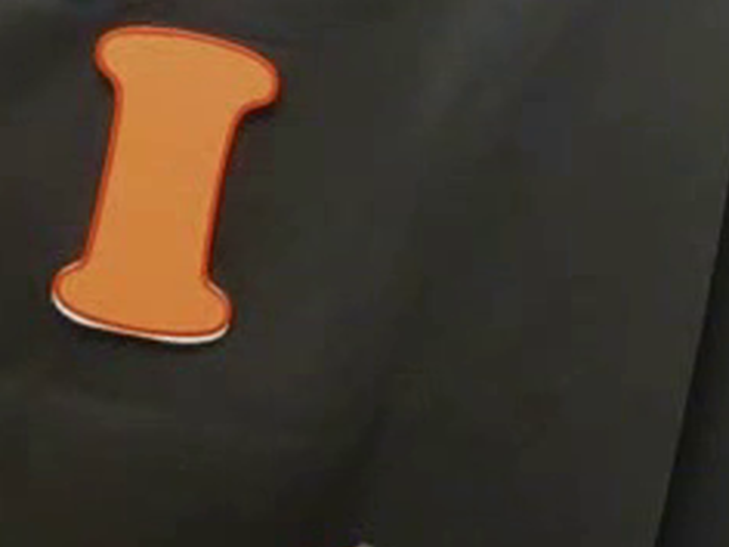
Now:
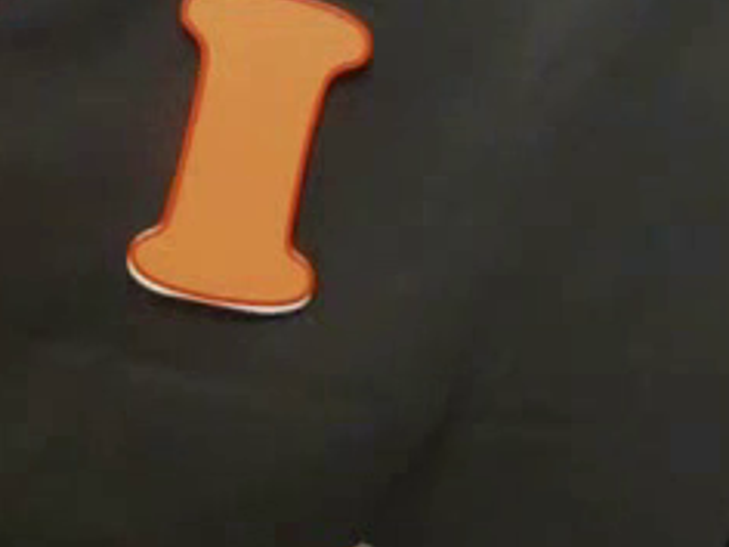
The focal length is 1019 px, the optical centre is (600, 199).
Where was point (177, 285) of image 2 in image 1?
[100, 317]
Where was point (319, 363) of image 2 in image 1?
[239, 391]
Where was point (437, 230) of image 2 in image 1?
[349, 260]
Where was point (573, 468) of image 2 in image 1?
[493, 492]
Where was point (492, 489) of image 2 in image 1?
[415, 514]
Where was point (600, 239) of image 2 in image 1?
[510, 266]
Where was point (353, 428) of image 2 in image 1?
[276, 455]
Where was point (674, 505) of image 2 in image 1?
[597, 527]
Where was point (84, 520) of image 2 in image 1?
out of view
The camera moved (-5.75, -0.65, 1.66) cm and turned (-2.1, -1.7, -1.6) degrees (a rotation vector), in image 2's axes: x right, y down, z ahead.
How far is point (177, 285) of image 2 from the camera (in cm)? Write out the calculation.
In image 1: (100, 317)
Lens distortion: too large to triangulate
Estimated depth ~ 83.4 cm
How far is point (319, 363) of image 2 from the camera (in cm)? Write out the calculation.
In image 1: (239, 391)
Lens distortion: too large to triangulate
Estimated depth ~ 88.5 cm
